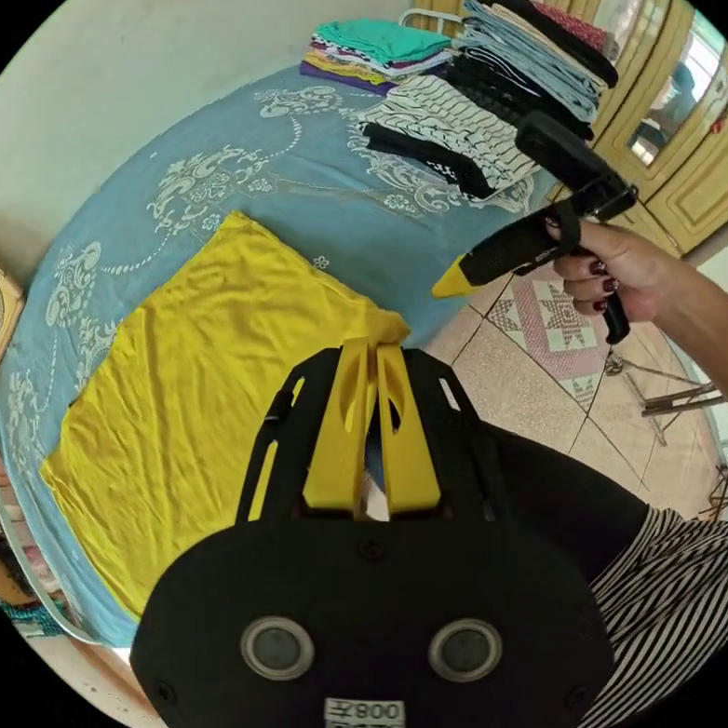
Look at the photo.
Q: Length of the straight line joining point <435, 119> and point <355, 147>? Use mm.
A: 195
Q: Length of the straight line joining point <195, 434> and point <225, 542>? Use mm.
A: 372
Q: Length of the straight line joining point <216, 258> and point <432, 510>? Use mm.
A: 497
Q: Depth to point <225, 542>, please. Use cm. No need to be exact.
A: 5
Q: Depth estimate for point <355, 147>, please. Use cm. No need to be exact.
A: 48
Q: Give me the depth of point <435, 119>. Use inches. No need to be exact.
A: 16
